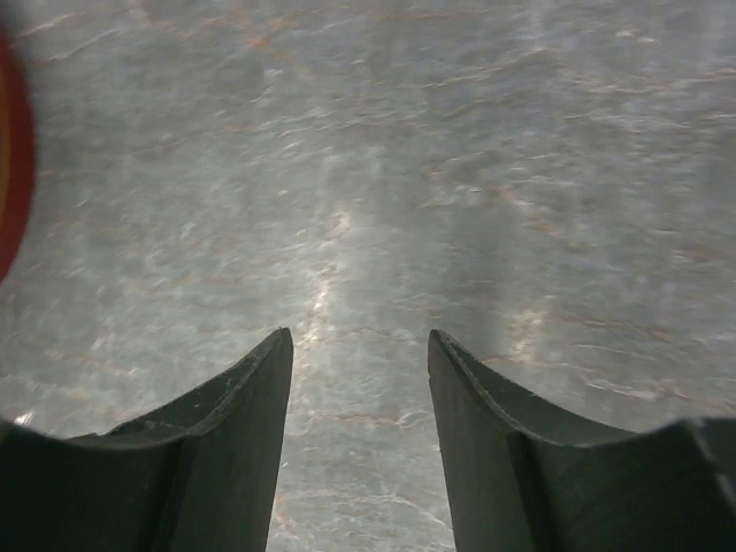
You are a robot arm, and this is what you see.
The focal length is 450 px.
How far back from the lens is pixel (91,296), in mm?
298 mm
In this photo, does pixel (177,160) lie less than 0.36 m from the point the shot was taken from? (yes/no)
yes
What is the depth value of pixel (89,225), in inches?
11.6 in
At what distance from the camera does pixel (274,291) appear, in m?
0.266 m
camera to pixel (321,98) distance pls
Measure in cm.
25.2 cm
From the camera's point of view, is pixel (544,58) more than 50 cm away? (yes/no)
no
